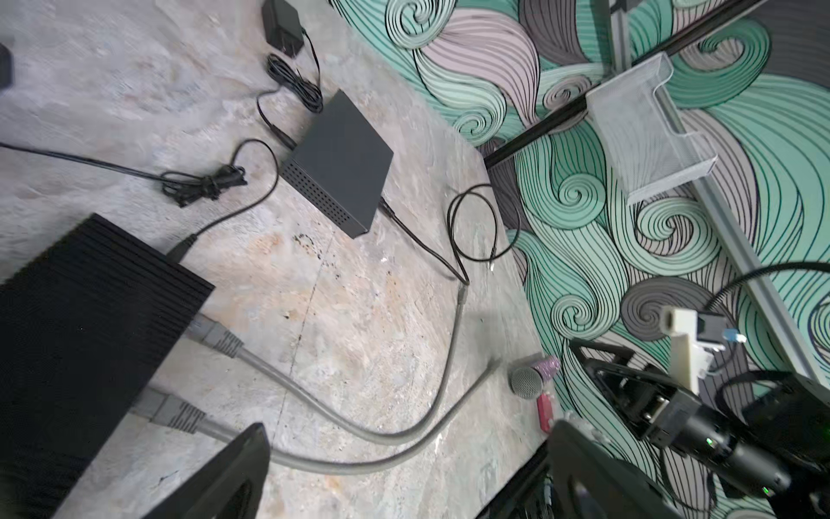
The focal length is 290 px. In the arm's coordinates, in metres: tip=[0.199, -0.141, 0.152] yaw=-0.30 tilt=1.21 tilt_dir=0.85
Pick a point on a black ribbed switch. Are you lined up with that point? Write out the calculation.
Black ribbed switch: pixel (81, 342)
Going straight down, the gripper lands at: (223, 449)
Error right in the picture: about -0.081 m
Error up in the picture: about 0.037 m
Picture right, in the arm's axes = (cos(yaw), sin(yaw)) = (cos(-0.30), sin(-0.30)) = (0.955, -0.296)
Picture up, in the arm's axes = (-sin(yaw), cos(yaw)) = (0.296, 0.955)
Move = error right * picture right + error up * picture up = -0.081 * (0.955, -0.296) + 0.037 * (0.296, 0.955) = (-0.066, 0.059) m
New position = tip + move = (0.199, -0.141) + (-0.066, 0.059) = (0.133, -0.082) m
Distance to move = sqrt((-0.066)^2 + 0.059^2) = 0.089 m
Lined up (within 0.02 m)? 0.089 >= 0.02, so no
